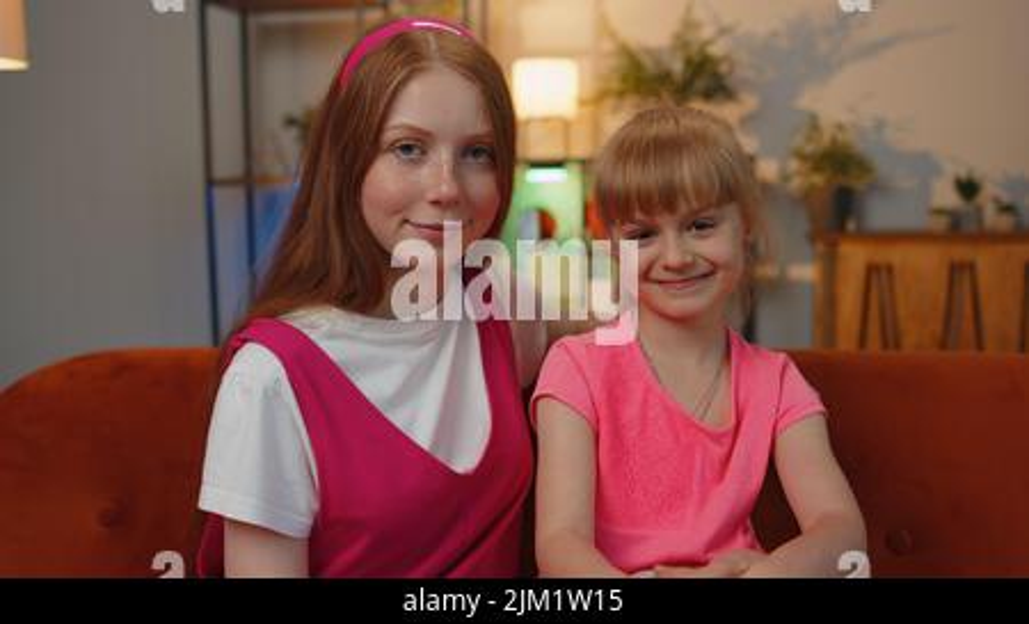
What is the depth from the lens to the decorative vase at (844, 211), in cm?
303.5
